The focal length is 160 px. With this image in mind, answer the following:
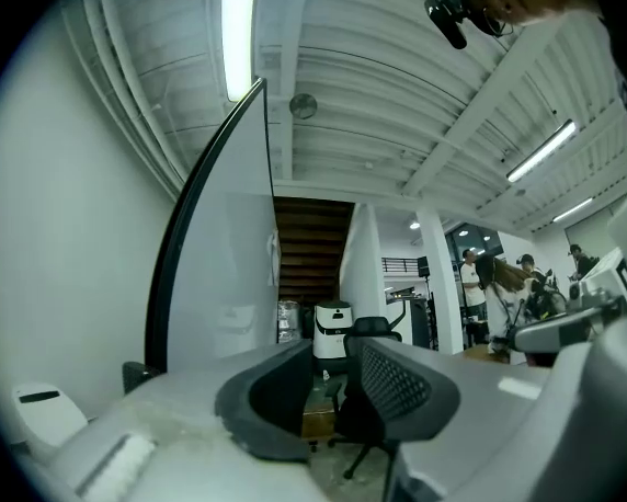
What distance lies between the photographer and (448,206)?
211.5 centimetres

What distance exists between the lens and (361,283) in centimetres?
225.3

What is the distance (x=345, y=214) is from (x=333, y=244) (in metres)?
0.63

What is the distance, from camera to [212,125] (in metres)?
1.34

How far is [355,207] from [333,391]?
233.6cm

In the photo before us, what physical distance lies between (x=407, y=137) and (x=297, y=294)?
307.5 centimetres

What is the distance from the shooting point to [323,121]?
4.510ft

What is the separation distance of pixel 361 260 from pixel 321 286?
126.3 centimetres

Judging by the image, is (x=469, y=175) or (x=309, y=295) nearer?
(x=469, y=175)

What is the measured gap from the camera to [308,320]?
2.60 m

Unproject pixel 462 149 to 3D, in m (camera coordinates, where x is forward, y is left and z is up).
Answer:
(1.140, -1.478, 1.050)

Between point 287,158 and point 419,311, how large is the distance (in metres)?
2.50

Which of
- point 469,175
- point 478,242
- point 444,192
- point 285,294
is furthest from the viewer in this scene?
point 478,242

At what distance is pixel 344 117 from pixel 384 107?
1.282ft

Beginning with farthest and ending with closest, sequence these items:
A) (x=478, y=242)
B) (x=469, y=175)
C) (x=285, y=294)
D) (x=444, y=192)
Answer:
1. (x=478, y=242)
2. (x=285, y=294)
3. (x=444, y=192)
4. (x=469, y=175)

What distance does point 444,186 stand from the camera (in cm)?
196.6

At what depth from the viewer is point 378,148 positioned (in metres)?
1.61

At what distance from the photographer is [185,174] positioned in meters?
1.53

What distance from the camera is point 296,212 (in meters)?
2.50

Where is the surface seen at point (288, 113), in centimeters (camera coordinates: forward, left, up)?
(115.4, 22.7, 114.8)

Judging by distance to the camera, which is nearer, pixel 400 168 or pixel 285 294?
pixel 400 168

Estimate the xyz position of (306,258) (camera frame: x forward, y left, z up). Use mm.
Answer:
(2981, 130, -129)
